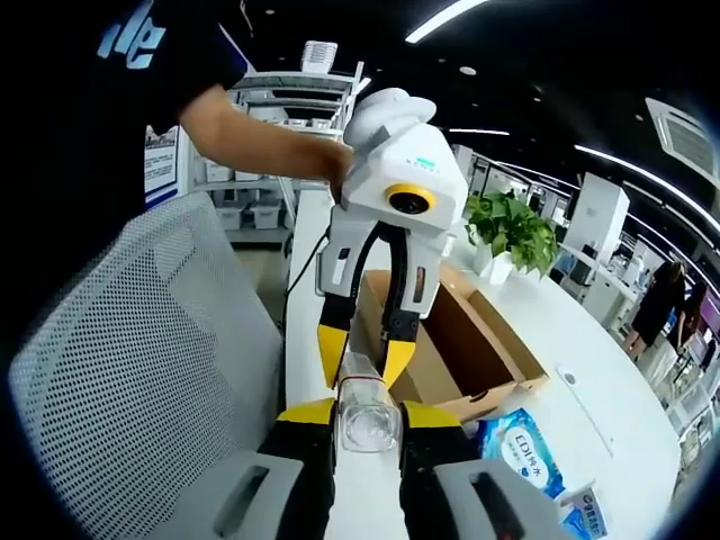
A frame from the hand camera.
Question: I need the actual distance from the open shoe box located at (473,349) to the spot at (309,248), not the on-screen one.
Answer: Approximately 542 mm.

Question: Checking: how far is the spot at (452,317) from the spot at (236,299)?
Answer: Approximately 354 mm.

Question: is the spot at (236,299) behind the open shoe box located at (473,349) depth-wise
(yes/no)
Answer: No.

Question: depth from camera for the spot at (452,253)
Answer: Approximately 902 mm.

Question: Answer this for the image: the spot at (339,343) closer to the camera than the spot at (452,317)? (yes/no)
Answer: Yes.

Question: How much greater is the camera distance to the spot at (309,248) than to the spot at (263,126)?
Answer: Approximately 489 mm.

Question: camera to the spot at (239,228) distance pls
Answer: Approximately 2204 mm.

